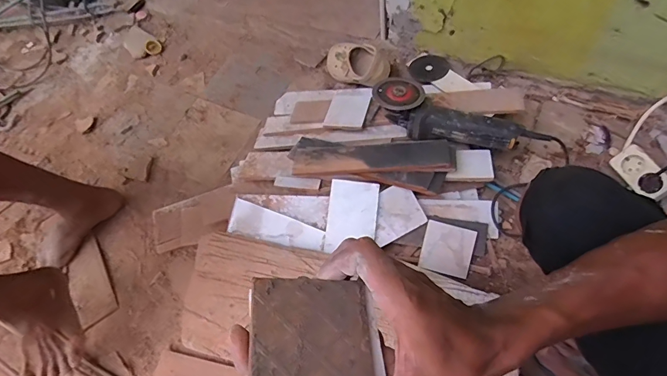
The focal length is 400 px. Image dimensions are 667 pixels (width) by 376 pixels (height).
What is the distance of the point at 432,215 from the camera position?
0.729 metres

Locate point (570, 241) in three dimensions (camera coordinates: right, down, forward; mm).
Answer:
(230, 52, 366)

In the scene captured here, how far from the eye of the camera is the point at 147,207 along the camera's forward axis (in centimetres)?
91.7

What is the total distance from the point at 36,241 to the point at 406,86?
85.5cm

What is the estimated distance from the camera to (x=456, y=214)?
2.401 feet

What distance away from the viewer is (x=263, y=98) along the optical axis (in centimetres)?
99.8

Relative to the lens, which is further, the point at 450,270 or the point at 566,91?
the point at 566,91

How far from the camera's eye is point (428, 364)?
243 mm

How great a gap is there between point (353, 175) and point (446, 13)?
40.7 centimetres

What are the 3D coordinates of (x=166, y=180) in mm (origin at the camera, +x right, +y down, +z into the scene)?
(-376, -15, 937)

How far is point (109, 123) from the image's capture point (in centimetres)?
105.1

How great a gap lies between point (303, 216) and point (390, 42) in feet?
1.643

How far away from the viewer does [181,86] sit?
1.067m

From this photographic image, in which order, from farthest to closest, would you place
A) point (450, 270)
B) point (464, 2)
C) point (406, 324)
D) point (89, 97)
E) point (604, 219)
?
1. point (89, 97)
2. point (464, 2)
3. point (450, 270)
4. point (604, 219)
5. point (406, 324)

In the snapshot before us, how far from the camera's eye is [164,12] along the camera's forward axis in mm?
1190

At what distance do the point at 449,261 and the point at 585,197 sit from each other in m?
0.362

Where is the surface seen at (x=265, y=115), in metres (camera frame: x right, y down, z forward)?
(-0.158, -0.171, 0.967)

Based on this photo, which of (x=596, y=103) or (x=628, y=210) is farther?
(x=596, y=103)

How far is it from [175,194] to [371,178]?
45.7cm

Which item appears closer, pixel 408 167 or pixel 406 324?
pixel 406 324

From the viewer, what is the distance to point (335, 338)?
267 millimetres

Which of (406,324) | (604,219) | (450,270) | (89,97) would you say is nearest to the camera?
(406,324)

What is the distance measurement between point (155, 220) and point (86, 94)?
472mm
